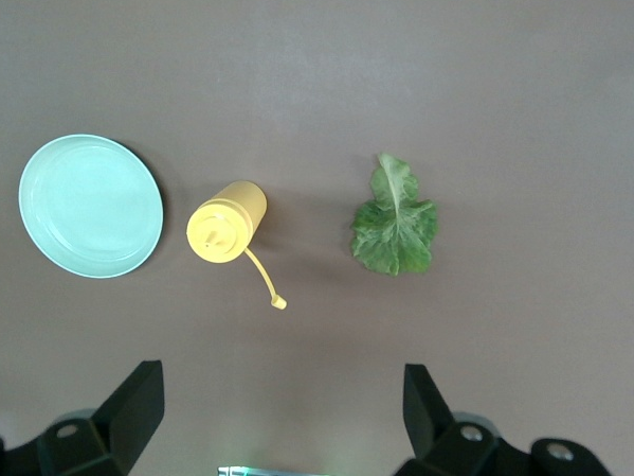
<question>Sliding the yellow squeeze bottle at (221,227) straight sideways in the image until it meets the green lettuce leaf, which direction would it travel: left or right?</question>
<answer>right</answer>
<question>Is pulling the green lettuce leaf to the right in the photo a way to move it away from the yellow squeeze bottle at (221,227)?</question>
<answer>yes</answer>
